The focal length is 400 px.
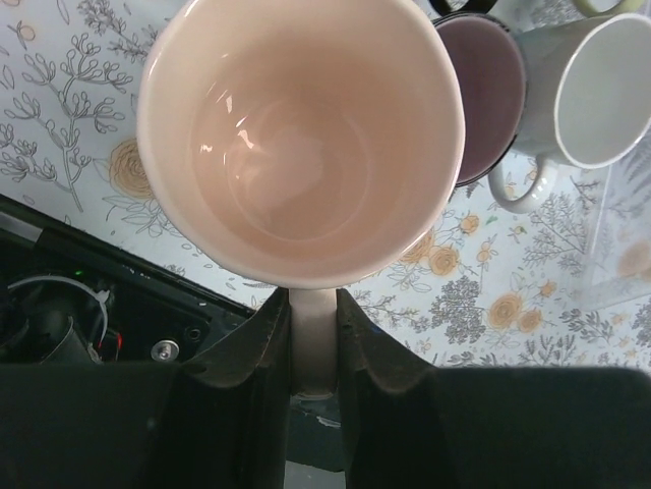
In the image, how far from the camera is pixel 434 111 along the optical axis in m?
0.113

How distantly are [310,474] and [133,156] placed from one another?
0.344m

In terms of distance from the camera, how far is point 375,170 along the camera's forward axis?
0.134 m

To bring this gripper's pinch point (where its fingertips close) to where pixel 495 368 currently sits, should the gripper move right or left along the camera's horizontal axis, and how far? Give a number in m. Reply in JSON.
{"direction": "right", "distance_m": 0.017}

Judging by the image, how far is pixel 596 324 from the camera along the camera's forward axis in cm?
46.2

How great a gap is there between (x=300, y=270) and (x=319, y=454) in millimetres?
348

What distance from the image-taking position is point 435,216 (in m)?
0.108

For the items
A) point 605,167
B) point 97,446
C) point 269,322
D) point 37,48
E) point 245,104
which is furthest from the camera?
point 605,167

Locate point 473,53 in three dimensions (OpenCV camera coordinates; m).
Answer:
(0.085, -0.106, 0.215)

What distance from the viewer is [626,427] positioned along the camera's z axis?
0.101 ft

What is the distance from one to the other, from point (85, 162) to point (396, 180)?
207 millimetres

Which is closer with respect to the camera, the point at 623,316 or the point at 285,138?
the point at 285,138

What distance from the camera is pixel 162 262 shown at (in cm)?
28.0

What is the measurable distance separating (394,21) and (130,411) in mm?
113

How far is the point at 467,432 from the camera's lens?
0.030 metres

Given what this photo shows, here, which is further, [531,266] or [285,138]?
[531,266]

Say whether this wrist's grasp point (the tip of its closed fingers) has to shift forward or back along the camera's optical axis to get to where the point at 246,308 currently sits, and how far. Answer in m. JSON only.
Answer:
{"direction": "forward", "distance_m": 0.164}

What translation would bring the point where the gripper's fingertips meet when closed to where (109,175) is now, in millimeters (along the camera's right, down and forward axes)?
(-130, -64, 101)

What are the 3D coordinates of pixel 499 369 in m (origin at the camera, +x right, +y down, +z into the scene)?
(0.016, 0.010, 0.034)

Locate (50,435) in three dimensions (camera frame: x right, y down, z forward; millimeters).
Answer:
(-21, 14, 30)

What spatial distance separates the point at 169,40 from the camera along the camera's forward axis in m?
0.102

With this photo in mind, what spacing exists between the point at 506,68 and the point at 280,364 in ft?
0.699

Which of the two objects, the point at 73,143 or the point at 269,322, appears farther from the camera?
the point at 73,143

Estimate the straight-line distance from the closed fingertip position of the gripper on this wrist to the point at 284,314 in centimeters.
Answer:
3.9

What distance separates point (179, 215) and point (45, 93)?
0.186 m

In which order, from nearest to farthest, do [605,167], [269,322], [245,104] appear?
[269,322] → [245,104] → [605,167]

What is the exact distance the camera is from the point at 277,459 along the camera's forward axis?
8.0cm
